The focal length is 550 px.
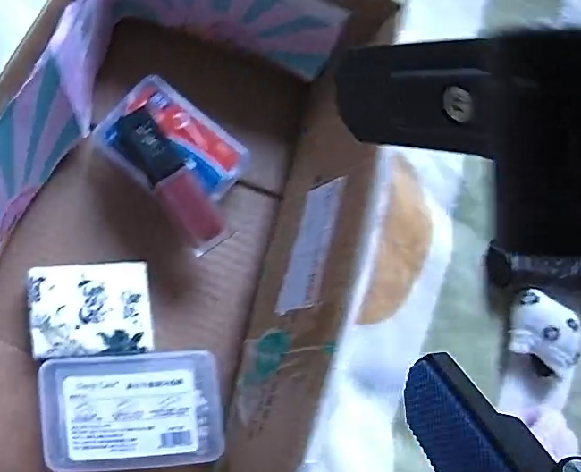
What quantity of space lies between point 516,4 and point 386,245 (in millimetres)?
269

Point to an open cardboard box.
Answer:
(342,224)

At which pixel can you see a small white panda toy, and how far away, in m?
(548, 336), 0.365 m

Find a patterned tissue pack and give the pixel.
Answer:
[89,309]

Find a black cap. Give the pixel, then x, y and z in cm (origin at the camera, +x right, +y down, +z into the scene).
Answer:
(149, 145), at (-7.4, -4.9, 28.4)

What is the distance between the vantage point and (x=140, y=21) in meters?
0.337

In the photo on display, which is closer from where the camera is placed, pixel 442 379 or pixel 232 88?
pixel 442 379

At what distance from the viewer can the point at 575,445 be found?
372 mm

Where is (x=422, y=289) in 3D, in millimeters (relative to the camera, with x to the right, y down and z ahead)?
(93, 37, 377)

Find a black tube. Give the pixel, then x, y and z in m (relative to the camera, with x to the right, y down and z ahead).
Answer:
(557, 273), at (0.202, 0.030, 0.378)

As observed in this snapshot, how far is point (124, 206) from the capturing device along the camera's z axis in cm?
31.9

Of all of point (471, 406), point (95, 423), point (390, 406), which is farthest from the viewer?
point (390, 406)

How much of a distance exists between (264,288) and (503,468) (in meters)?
0.241

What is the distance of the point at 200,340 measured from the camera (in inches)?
12.37

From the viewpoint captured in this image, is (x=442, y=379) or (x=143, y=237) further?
(x=143, y=237)

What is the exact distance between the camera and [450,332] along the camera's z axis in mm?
377

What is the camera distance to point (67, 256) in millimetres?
300

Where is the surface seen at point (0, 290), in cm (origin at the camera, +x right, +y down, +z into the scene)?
(-16.3, 3.3, 28.1)

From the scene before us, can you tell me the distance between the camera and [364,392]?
0.342m

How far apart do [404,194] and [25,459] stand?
0.971 feet

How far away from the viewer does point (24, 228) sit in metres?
0.294

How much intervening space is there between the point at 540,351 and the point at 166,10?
0.348 meters

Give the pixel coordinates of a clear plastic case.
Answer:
[128,412]
